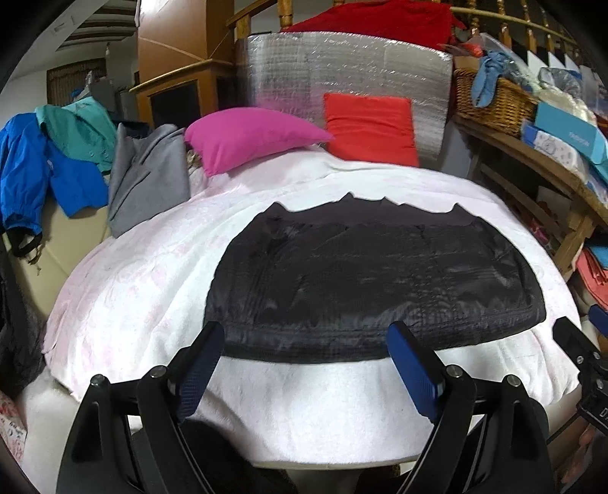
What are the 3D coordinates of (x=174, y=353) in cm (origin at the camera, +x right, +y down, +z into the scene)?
(-16.5, 12.1, 24.8)

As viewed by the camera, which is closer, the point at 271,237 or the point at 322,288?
the point at 322,288

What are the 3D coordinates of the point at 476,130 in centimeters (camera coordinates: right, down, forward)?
(73.3, -54.2, 67.7)

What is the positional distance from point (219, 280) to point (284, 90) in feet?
3.312

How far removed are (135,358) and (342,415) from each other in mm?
283

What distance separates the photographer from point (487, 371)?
20.8cm

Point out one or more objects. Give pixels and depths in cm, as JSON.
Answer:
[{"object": "pink pillow", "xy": [251, 137], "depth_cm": 53.8}, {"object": "black quilted garment", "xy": [372, 281], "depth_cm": 25.1}, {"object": "silver foil panel", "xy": [342, 72], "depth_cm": 79.1}, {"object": "red pillow", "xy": [371, 129], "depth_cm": 82.3}]

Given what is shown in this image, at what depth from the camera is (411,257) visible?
0.281 meters

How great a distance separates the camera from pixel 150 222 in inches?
19.98

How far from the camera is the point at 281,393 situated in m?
0.223

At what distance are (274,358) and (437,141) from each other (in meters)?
1.191

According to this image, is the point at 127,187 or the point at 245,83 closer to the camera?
the point at 127,187

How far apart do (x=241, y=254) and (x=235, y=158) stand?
36.7 cm

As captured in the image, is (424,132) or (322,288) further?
(424,132)

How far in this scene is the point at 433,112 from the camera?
0.823 meters

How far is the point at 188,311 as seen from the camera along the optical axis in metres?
0.302

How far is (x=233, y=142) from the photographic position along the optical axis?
1.716 ft

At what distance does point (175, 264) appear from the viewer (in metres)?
0.379
